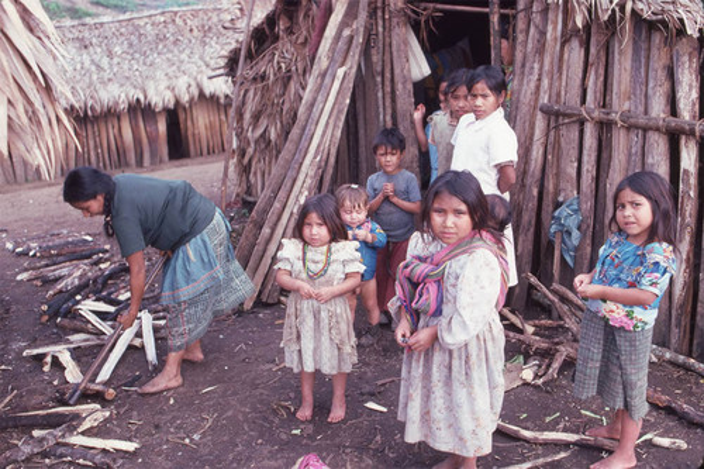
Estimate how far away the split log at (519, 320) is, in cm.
444.5
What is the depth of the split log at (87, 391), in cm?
376.8
